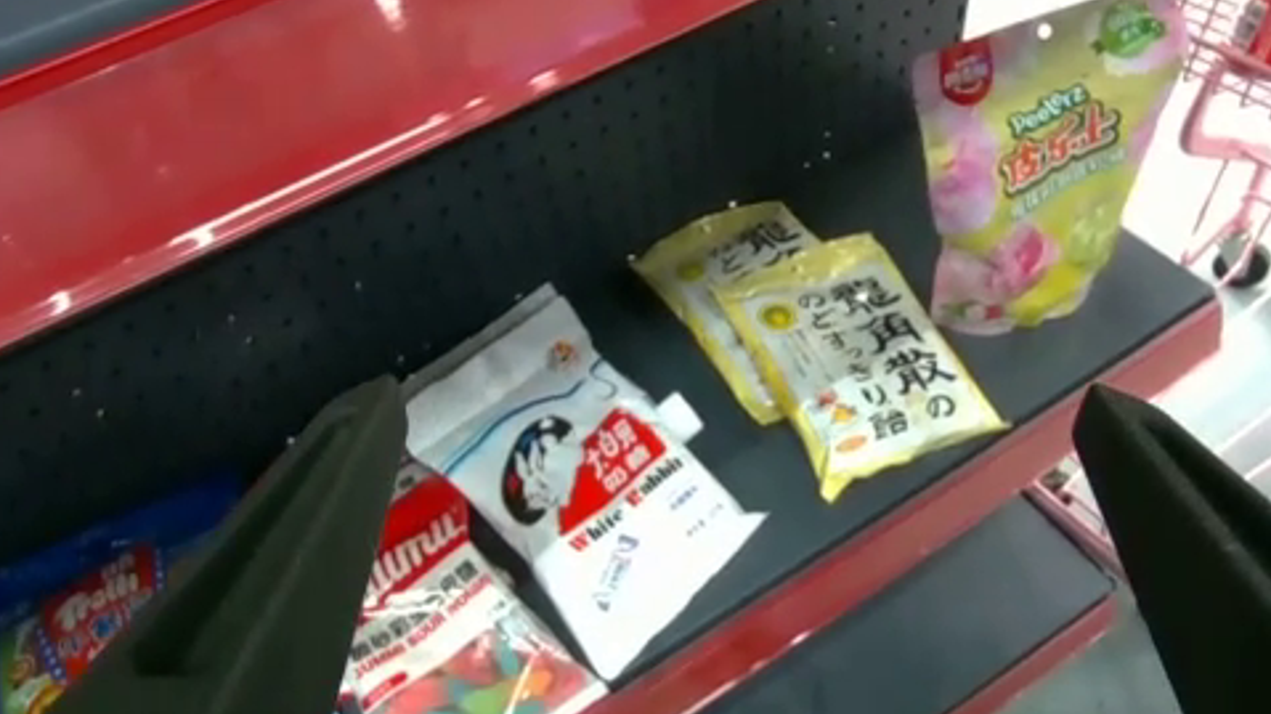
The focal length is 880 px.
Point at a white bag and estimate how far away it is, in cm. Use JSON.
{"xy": [601, 487], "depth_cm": 53.7}
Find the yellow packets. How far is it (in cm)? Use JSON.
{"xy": [869, 372], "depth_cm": 57.9}
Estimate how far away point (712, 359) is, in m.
0.623
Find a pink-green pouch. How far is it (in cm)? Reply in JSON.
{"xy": [1030, 155], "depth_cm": 53.1}
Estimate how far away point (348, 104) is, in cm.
17.7
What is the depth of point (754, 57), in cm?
61.9
